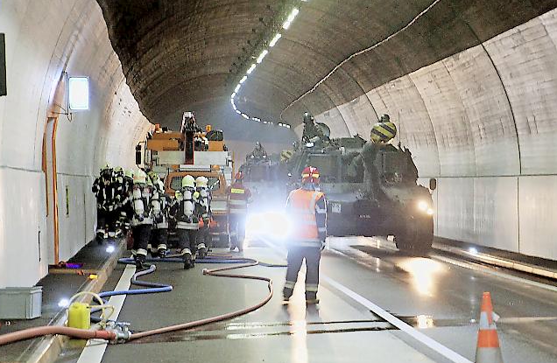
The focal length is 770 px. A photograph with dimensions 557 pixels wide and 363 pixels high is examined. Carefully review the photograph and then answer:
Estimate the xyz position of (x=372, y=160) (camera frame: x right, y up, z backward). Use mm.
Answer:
(2310, 516, -18941)

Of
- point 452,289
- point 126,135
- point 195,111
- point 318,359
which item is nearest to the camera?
point 318,359

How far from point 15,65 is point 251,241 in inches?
518

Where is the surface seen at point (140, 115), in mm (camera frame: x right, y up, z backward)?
(-5071, 2447, -28373)

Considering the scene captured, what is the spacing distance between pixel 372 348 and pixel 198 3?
40.3 ft

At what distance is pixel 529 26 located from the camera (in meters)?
13.7

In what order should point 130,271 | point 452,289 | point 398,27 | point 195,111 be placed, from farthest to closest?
point 195,111 → point 398,27 → point 130,271 → point 452,289

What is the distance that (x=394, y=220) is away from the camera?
1795cm

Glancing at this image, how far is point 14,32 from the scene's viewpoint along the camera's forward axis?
8578 millimetres

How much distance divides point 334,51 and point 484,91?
20.8 feet

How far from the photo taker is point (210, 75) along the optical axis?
103ft

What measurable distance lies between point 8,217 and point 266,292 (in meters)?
4.30

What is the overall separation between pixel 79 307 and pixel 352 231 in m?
10.5

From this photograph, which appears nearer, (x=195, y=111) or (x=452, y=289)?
(x=452, y=289)

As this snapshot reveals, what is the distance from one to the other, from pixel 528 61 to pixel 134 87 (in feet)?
43.4

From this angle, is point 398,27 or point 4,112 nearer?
point 4,112

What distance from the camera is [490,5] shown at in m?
14.0

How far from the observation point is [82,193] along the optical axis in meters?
17.4

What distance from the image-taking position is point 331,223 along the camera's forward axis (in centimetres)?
1787

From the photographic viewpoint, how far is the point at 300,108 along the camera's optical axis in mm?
34819

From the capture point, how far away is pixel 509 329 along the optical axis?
29.0ft

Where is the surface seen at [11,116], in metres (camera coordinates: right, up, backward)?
(-3.23, 0.78, -9.34)
